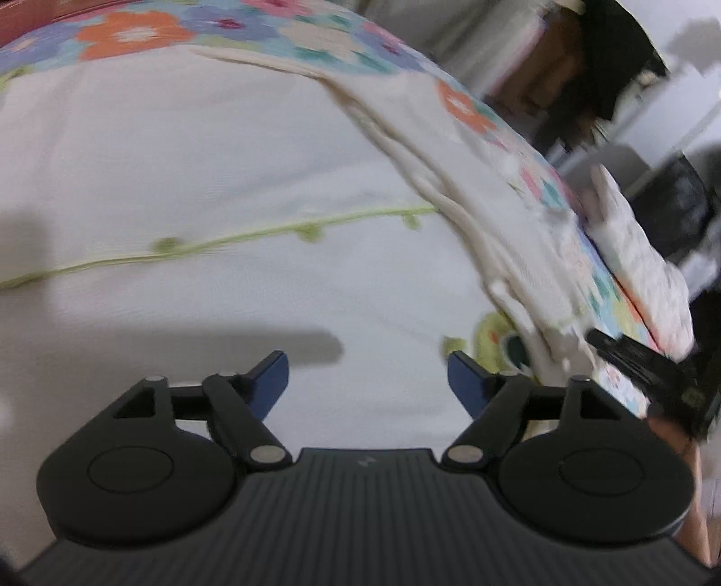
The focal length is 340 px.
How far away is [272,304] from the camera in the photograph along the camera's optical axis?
20.0 cm

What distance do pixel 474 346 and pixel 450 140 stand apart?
0.297m

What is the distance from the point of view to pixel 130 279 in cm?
16.2

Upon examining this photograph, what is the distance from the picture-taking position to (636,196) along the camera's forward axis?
2.932 feet

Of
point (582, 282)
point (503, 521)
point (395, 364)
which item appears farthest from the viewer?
point (582, 282)

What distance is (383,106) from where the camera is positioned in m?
0.384

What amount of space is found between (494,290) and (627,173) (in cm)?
131.0

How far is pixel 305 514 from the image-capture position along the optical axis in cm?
4.7

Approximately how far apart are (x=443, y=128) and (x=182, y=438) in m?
0.476

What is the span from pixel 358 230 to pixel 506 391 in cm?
19.5

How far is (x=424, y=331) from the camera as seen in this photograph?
24.5 cm

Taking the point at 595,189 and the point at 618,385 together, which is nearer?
the point at 618,385

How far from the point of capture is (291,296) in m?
0.209

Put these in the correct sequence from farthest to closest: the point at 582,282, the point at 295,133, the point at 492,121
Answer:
the point at 492,121 > the point at 582,282 > the point at 295,133

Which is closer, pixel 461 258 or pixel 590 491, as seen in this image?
pixel 590 491

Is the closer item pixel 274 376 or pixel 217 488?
pixel 217 488

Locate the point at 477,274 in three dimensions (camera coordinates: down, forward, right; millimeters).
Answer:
(-11, 313, 110)

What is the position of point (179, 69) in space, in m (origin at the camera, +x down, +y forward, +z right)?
(-0.225, 0.259, -0.192)

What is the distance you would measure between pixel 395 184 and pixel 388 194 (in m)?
0.022

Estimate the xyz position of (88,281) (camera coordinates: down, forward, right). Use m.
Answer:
(-0.002, 0.147, -0.159)

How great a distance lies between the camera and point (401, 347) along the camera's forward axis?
23.0 cm

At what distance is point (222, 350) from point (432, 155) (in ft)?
0.986

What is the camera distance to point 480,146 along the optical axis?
45.4 centimetres
